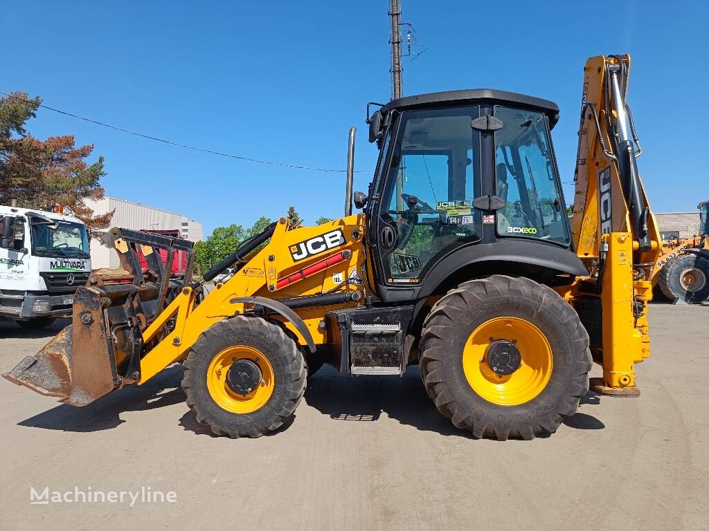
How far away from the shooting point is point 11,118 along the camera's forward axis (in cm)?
1623

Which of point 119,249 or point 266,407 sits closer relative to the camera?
point 266,407

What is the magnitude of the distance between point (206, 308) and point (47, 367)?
53.7 inches

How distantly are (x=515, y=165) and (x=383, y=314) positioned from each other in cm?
178

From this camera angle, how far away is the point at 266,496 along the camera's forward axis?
2979mm

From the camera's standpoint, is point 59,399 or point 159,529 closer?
point 159,529

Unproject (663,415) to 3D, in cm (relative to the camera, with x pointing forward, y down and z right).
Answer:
(430, 139, 285)

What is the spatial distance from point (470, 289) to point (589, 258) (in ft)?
5.58

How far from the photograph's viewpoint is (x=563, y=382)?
371 cm

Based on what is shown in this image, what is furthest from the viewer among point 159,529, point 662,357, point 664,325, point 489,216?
point 664,325

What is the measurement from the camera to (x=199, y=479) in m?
3.22

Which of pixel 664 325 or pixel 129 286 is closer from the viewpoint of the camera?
pixel 129 286

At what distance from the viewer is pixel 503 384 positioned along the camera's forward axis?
13.0 ft

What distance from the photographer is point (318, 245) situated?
4.40 m

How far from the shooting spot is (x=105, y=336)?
3.94m

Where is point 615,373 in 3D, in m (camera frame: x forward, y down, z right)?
(3.75, 0.87, 2.10)

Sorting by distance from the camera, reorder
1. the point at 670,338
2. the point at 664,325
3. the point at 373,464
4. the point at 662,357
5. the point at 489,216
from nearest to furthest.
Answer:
the point at 373,464 < the point at 489,216 < the point at 662,357 < the point at 670,338 < the point at 664,325

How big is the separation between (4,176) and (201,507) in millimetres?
18681

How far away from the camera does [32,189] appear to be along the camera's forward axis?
58.7 ft

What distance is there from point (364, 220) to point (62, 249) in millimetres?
8661

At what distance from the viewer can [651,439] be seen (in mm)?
3764

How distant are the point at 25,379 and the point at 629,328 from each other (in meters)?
4.99

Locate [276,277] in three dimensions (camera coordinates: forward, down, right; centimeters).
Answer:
(444, 12, -74)
